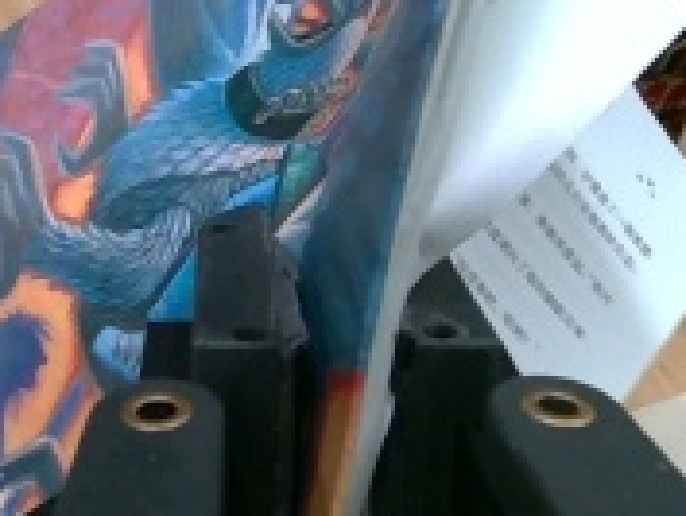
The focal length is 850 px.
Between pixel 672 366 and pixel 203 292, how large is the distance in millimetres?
293

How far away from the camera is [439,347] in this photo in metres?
0.079

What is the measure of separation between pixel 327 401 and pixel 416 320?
12mm

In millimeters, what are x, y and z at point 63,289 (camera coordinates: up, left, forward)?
(-4, 39, 115)

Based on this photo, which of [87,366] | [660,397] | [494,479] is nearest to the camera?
[494,479]

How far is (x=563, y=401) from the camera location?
0.076 metres

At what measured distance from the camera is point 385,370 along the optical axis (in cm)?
8.1

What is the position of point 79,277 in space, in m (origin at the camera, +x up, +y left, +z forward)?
(-0.003, 0.037, 0.115)

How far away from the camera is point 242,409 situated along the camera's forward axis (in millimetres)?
78

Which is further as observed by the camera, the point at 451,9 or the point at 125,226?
the point at 125,226

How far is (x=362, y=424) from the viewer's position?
80 mm

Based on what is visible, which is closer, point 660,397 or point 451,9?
point 451,9

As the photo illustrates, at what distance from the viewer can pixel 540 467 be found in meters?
0.066

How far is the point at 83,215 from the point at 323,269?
46 mm

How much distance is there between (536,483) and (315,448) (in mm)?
26

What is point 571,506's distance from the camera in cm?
6.2

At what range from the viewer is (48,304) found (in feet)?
0.376

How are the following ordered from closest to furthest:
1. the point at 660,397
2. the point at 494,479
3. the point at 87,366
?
1. the point at 494,479
2. the point at 87,366
3. the point at 660,397

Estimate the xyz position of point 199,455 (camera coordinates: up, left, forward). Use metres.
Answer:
(-0.015, 0.011, 0.064)

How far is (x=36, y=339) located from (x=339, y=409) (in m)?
0.051

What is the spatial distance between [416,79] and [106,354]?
5.7 centimetres

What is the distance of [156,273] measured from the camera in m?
0.112

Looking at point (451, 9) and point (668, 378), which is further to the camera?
point (668, 378)
